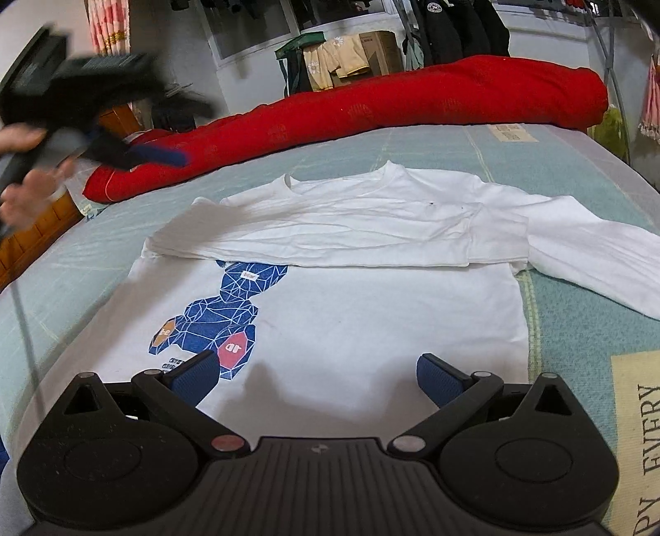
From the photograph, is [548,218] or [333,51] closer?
[548,218]

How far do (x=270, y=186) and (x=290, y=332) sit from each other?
29.1 centimetres

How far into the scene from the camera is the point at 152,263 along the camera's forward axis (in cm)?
35.6

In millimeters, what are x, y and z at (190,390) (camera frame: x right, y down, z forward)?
(-48, 39, 103)

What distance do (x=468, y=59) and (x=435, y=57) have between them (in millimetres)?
657

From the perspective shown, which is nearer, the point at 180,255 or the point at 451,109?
the point at 180,255

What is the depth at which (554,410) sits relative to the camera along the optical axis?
6.2cm

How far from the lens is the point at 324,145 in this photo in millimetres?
621

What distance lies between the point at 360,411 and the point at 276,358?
0.216 ft

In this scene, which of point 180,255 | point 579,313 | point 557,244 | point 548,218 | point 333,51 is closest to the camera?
point 579,313

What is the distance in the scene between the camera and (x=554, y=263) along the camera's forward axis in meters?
0.18

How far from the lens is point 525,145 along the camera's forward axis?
1.299ft

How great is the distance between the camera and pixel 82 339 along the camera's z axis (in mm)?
273

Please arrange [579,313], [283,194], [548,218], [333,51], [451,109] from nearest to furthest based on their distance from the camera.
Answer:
1. [579,313]
2. [548,218]
3. [283,194]
4. [451,109]
5. [333,51]

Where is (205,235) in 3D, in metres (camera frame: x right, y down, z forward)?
(-0.142, -0.061, 0.363)

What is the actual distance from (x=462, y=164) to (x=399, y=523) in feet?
1.44

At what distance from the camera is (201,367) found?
111 millimetres

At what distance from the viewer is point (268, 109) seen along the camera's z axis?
2.370 feet

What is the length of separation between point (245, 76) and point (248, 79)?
0.05 meters

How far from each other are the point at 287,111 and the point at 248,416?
0.70 metres

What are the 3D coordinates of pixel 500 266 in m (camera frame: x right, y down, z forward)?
(0.128, -0.013, 0.190)

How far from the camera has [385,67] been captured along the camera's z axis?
1453 millimetres

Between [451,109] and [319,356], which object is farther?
[451,109]
